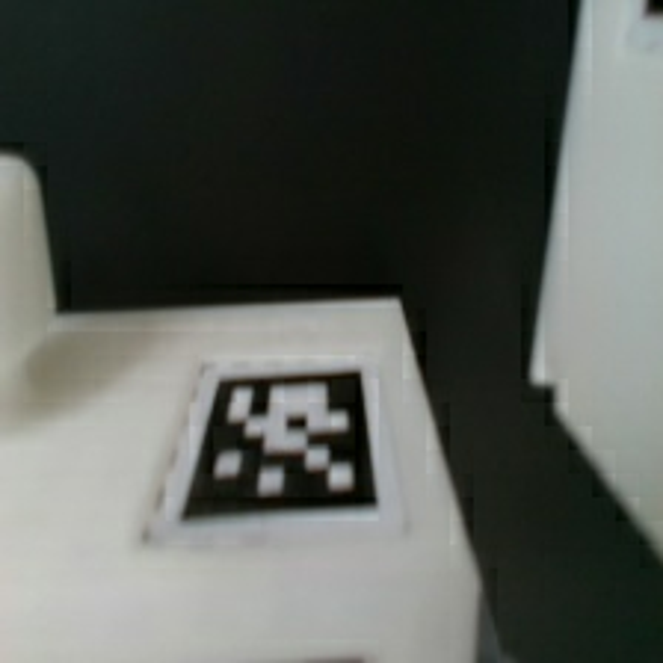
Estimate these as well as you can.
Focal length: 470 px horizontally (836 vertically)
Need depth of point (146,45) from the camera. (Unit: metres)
0.083 metres

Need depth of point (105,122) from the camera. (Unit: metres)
0.085 metres

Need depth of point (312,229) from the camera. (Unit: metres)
0.093 metres

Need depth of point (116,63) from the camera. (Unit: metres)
0.083 metres

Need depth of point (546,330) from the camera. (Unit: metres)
0.099 metres

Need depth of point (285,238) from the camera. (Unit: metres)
0.093 metres

